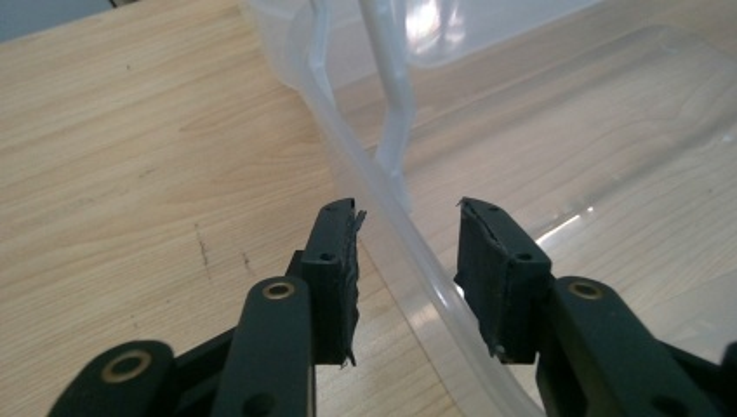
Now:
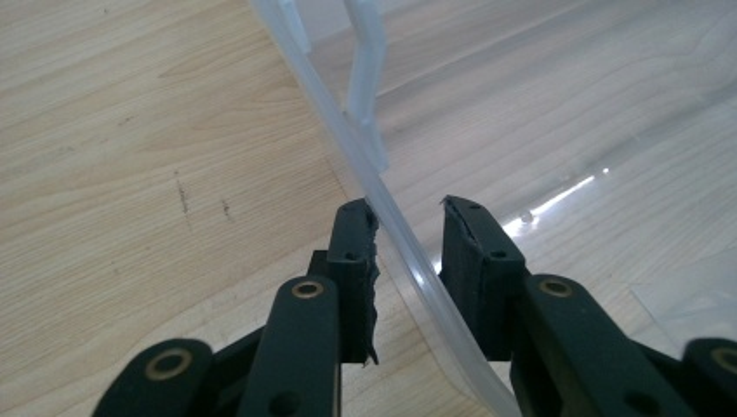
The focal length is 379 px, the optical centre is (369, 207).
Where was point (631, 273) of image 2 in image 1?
hidden
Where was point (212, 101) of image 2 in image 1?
[232, 155]
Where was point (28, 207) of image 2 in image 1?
[47, 259]
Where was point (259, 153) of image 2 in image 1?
[278, 207]
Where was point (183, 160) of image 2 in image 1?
[203, 213]
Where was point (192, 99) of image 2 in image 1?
[211, 153]
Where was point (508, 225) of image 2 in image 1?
hidden
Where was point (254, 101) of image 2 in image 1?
[272, 156]
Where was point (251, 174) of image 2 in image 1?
[270, 228]
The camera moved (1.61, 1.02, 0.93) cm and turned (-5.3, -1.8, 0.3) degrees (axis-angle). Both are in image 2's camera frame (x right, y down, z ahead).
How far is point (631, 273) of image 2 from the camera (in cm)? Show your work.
Match in image 1: hidden, so can't triangulate
Depth by eye: about 17.3 cm
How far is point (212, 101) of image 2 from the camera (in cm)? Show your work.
Match in image 1: (232, 155)
Lens distortion: small
Corrected for the turn = (232, 155) rotated by (5.3, 1.8, -0.3) degrees = (243, 120)
Shift in x = 243 - 212 = 31 px
Pixels from centre = 243 - 369 = -126 px
Depth = (focal length * move right - pixels from centre * move ahead) / shift = (379 * 1.61 - (-126) * 0.93) / 31 = (610.19 - (-117.18)) / 31 = 727.37 / 31 = 23.5 cm
